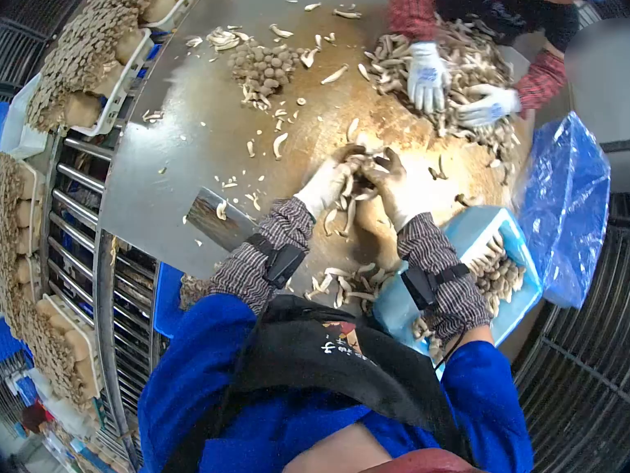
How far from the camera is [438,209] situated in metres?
0.610

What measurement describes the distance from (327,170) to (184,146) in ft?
1.393

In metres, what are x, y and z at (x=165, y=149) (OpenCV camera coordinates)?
(-0.426, -0.246, 0.591)

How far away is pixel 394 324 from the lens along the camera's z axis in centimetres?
50.9

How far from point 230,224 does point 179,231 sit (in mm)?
161

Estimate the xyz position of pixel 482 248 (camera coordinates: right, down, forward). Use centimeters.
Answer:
(39.9, 2.9, 50.1)

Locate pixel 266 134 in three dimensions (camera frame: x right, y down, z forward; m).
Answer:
(-0.121, -0.255, 0.588)

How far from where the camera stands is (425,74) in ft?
1.502

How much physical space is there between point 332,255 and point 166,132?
0.588m

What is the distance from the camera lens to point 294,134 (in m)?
0.591

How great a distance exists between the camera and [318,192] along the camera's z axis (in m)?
0.449

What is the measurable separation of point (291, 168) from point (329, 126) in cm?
14.6

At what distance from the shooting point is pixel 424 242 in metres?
0.396

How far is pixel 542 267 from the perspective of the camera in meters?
0.480

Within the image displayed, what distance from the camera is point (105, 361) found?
2.452ft

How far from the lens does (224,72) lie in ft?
1.859
